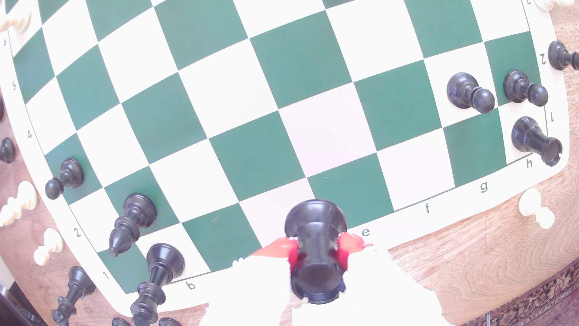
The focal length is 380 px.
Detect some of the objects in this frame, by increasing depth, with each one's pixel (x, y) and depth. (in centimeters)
1. black chess pawn: [317, 274]; 9.7 cm
2. black chess pawn: [559, 57]; 15.1 cm
3. black chess pawn: [517, 87]; 16.0 cm
4. black chess pawn: [463, 91]; 16.0 cm
5. black chess pawn: [527, 136]; 16.6 cm
6. black chess pawn: [71, 175]; 17.4 cm
7. green white chessboard: [196, 127]; 17.5 cm
8. white chess pawn: [26, 198]; 18.0 cm
9. black chess pawn: [139, 211]; 18.2 cm
10. white chess pawn: [529, 203]; 19.3 cm
11. black chess pawn: [166, 263]; 19.4 cm
12. white chess pawn: [53, 242]; 19.6 cm
13. black chess pawn: [80, 285]; 20.4 cm

